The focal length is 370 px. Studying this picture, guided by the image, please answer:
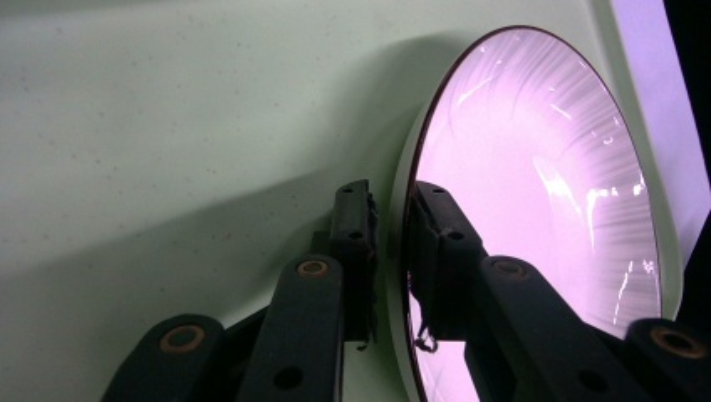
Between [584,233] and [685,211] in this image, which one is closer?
[584,233]

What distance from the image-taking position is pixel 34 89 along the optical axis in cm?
7.5

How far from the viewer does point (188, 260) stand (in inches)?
3.53

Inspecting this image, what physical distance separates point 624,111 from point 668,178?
0.117 meters

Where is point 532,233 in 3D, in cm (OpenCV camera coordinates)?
(8.3, 1.5, 17.0)

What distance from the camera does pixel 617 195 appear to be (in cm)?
18.9

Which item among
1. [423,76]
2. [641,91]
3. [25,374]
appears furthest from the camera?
[641,91]

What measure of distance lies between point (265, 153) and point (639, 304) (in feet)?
0.655

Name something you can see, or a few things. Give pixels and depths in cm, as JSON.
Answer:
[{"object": "tray", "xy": [166, 126], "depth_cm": 8.9}]

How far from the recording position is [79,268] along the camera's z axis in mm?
77

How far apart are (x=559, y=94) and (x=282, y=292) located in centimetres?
16.1

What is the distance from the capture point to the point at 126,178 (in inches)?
3.29

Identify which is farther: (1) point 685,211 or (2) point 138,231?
(1) point 685,211

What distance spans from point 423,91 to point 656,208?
0.240 meters

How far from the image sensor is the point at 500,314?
0.061m

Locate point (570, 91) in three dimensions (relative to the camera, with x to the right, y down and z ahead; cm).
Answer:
(9.9, -5.1, 16.6)

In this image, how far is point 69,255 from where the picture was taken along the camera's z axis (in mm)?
76

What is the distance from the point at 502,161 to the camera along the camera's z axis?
0.158 meters
